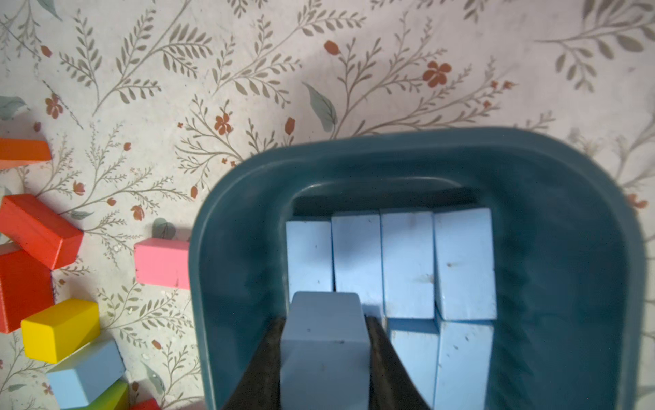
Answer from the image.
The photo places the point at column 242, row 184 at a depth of 10 centimeters.
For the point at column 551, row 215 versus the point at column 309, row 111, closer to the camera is the point at column 551, row 215.
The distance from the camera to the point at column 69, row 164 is 18 centimeters.
